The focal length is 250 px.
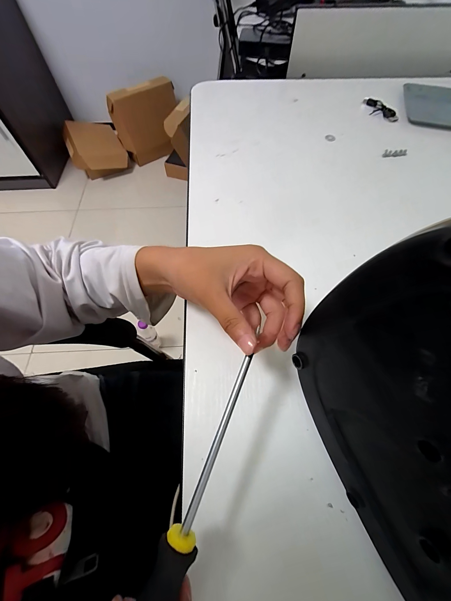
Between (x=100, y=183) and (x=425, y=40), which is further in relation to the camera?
(x=100, y=183)

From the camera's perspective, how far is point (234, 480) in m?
0.197

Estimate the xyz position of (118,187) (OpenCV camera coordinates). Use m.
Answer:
(-0.634, -0.668, 1.498)

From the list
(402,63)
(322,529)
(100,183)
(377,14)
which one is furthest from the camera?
(100,183)

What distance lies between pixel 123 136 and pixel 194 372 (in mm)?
1688

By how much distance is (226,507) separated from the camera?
187 millimetres

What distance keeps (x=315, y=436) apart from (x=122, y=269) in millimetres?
231

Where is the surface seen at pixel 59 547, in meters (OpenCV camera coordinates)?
(-0.130, 0.193, 0.198)

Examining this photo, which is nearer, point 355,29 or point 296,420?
point 296,420

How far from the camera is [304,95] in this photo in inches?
18.77

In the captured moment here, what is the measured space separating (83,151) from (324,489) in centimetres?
164.6

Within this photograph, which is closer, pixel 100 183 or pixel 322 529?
pixel 322 529

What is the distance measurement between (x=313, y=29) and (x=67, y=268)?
2.024ft

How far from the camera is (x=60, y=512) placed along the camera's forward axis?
216 mm

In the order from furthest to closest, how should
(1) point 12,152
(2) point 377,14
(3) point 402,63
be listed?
(1) point 12,152 > (3) point 402,63 > (2) point 377,14

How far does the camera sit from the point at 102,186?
1.482 metres

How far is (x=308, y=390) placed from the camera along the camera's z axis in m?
0.201

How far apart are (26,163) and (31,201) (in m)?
0.223

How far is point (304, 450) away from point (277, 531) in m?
0.057

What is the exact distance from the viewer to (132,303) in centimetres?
26.7

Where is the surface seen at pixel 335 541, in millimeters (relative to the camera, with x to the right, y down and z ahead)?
(77, 168, 177)

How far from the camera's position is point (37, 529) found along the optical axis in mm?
196

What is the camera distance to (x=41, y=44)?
1455mm
